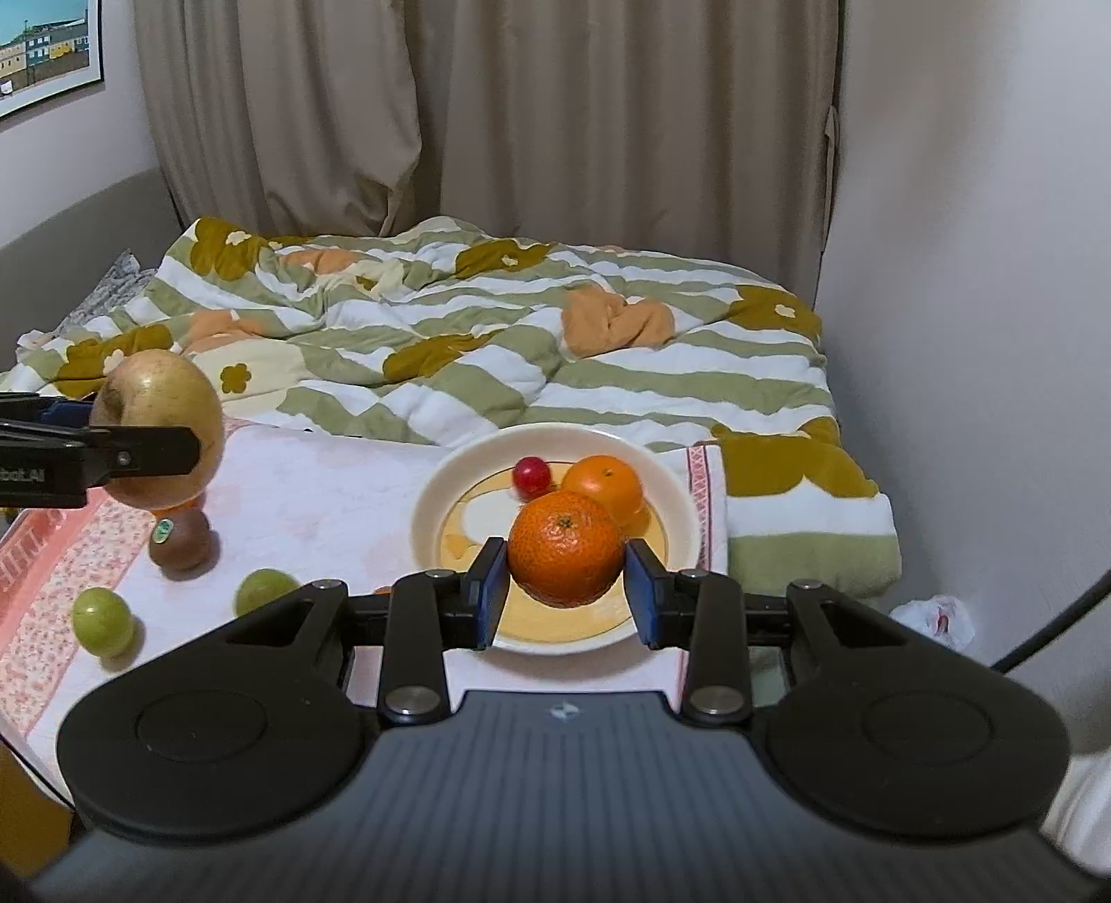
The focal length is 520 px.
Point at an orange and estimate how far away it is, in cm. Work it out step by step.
Location: (564, 544)
Endpoints: (547, 604), (584, 496)
Span in the image = √((584 - 547)² + (604 - 496)²) = 114 px
True span ≈ 3.2 cm
Depth = focal length × true span / span in the image = 520 × 3.2 / 114 = 14.6 cm
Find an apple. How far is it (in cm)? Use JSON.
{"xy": [156, 387], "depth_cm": 16.0}
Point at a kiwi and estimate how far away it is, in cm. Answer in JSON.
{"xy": [179, 544], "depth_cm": 31.2}
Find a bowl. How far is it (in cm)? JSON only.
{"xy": [534, 628], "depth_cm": 31.2}
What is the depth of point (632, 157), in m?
1.236
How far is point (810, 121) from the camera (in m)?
1.014
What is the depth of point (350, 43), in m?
0.994
